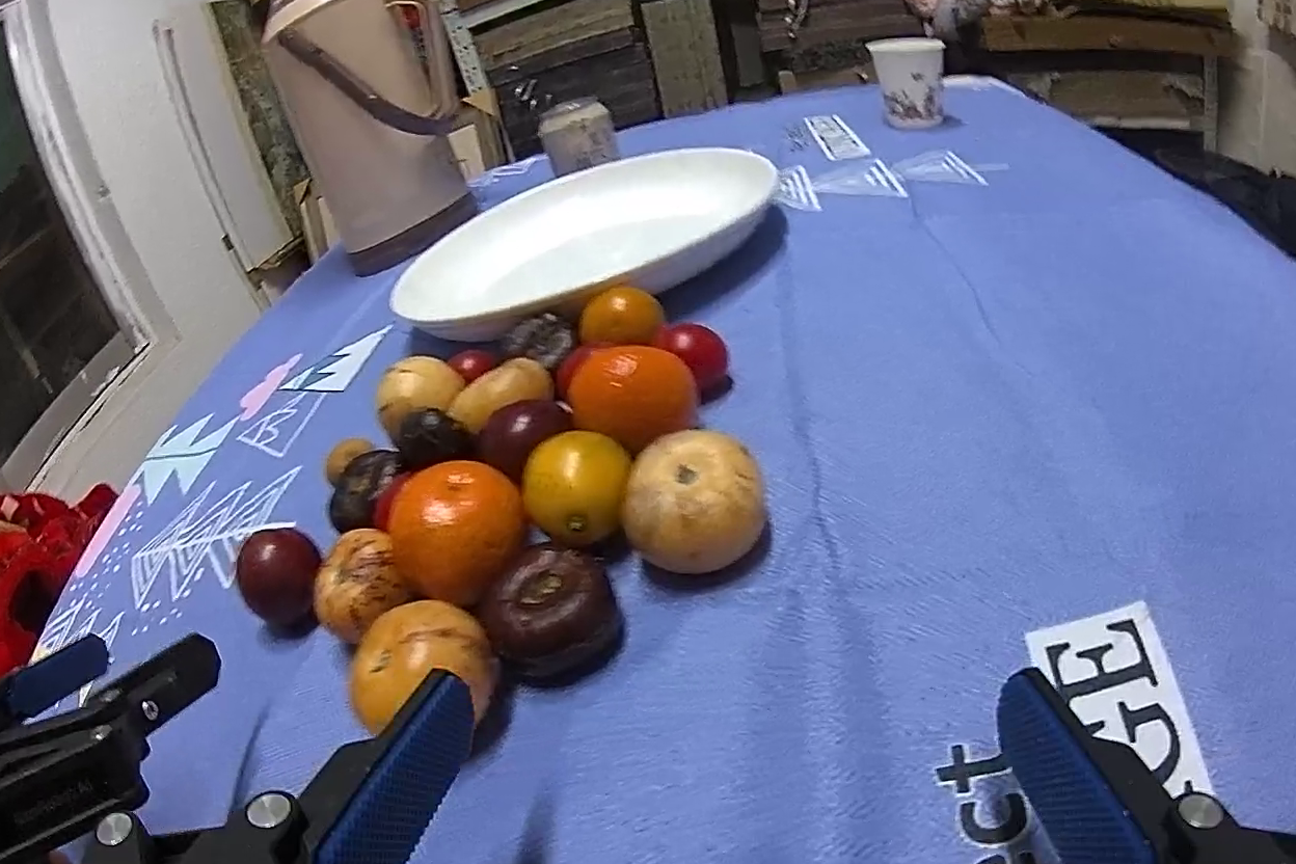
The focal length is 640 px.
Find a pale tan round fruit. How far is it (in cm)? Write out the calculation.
Position in the image: (693, 510)
Edges: (694, 430), (694, 573)
Size in the image = 573 - 430 = 143 px
Actual size ≈ 4.3 cm
Depth = focal length × actual size / size in the image = 640 × 4.3 / 143 = 19.2 cm
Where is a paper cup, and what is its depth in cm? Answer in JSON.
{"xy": [907, 64], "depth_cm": 46.3}
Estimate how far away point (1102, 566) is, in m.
0.158
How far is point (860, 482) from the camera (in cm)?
20.4
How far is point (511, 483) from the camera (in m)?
0.199
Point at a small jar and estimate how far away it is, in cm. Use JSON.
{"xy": [577, 130], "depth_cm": 48.0}
